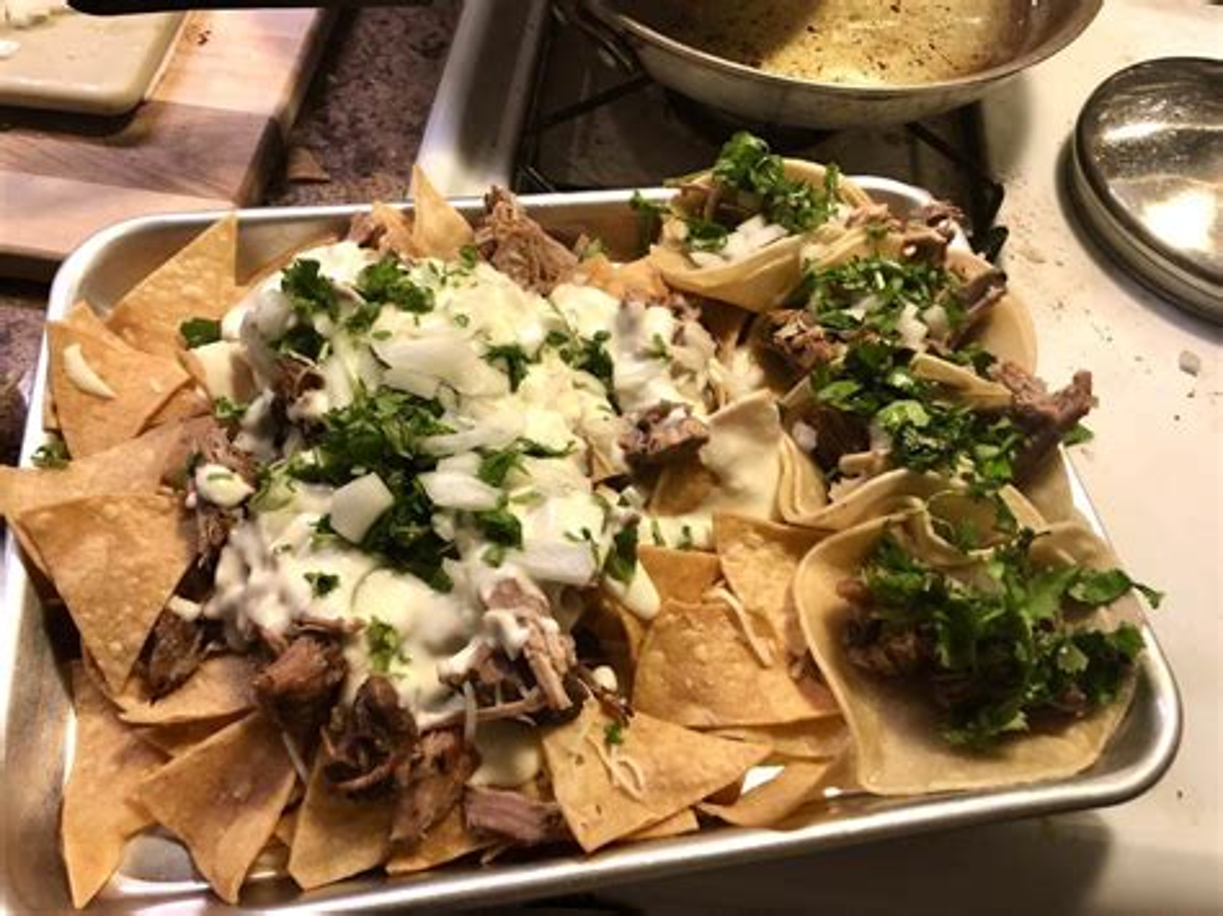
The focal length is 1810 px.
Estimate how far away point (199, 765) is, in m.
0.64
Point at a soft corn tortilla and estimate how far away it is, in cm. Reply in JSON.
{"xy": [914, 716], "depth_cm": 67.3}
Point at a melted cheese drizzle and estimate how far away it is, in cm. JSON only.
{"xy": [457, 491], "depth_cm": 65.0}
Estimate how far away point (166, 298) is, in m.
0.75
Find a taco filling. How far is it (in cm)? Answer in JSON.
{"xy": [992, 636], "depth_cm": 65.2}
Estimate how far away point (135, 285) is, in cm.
77.2
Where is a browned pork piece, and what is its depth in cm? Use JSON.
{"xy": [540, 638], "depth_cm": 62.7}
